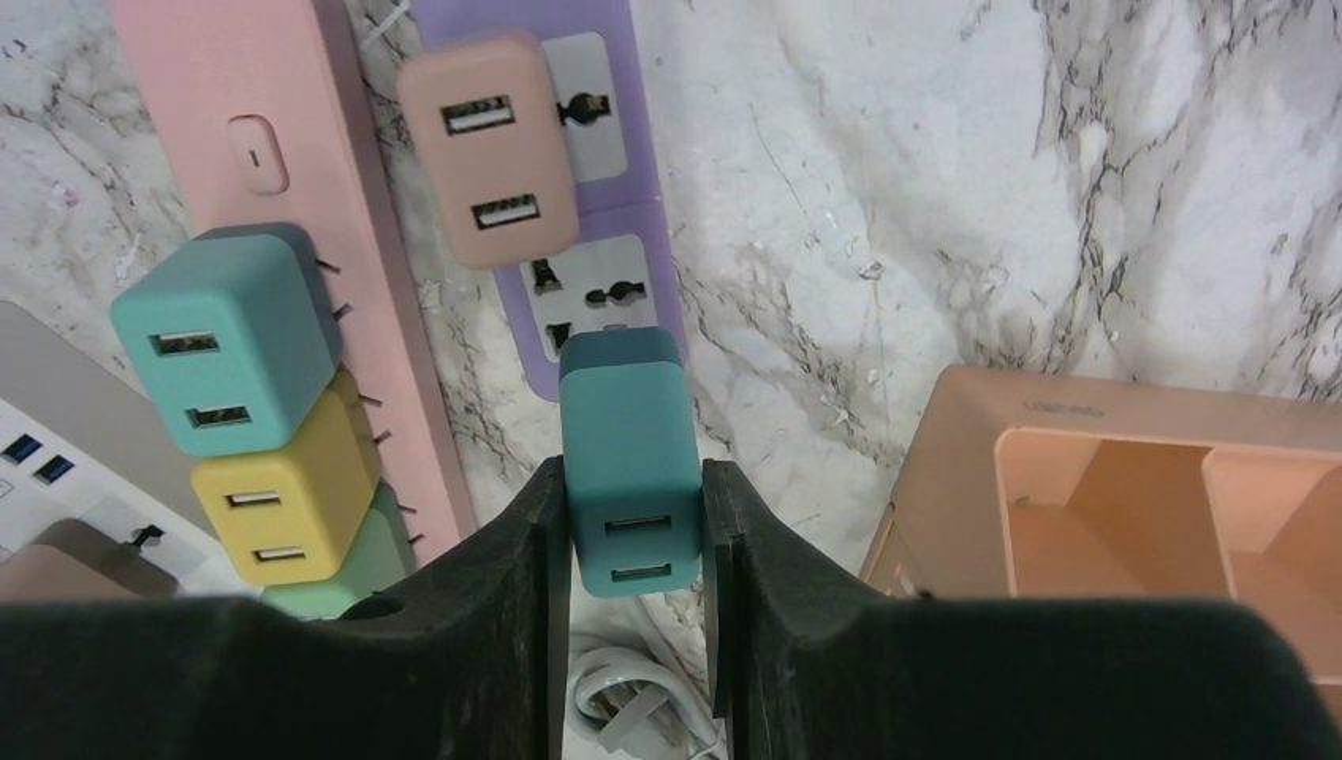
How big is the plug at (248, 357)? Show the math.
True size ≈ 5.0 cm
Edges: (191, 242), (289, 438)
Size in the image = sqrt((289 - 191)^2 + (438 - 242)^2) = 219 px
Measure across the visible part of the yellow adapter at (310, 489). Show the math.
True size ≈ 4.7 cm
Edges: (224, 546), (375, 447)
Size in the image = sqrt((375 - 224)^2 + (546 - 447)^2) = 181 px
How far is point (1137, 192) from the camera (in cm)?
22.8
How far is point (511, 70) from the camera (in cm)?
11.9
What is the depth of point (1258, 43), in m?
0.207
